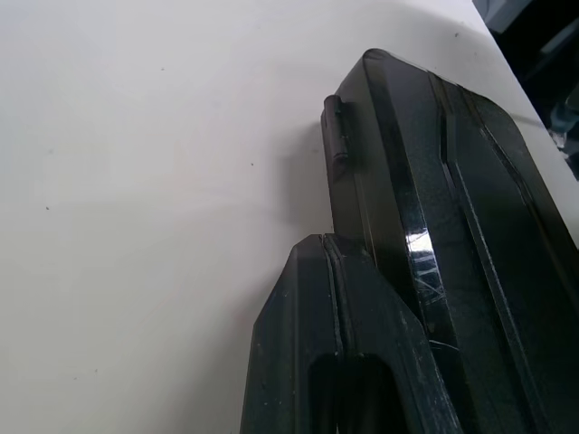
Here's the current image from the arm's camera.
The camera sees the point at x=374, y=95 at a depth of 0.11 m.
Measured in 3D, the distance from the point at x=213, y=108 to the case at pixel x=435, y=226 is 0.08 m.
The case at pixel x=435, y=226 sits 0.09 m from the camera.
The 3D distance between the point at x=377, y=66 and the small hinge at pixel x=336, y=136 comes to 0.03 m.
